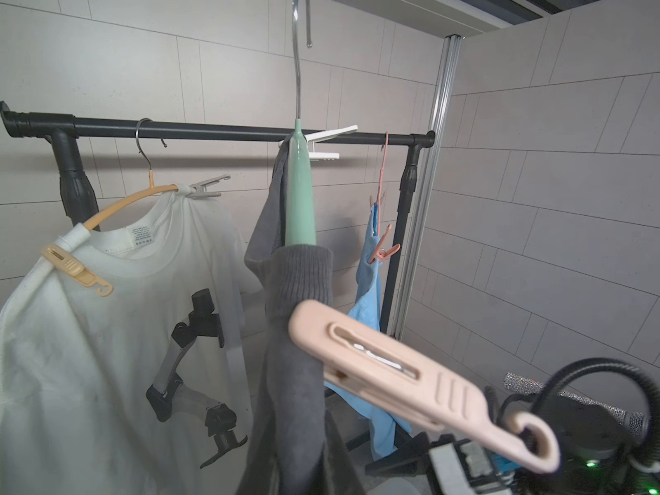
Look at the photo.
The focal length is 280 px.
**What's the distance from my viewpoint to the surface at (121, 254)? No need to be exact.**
roughly 316 mm

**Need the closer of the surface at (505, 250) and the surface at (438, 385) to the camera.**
the surface at (438, 385)

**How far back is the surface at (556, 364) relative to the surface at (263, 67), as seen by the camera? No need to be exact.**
roughly 199 mm

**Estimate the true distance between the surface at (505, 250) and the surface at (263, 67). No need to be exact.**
roughly 773 mm

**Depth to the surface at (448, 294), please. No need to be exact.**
roughly 986 mm

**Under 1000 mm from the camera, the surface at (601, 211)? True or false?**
true

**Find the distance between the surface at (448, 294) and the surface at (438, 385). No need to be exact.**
roughly 975 mm

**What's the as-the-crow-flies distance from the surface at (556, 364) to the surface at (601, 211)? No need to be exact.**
roughly 370 mm

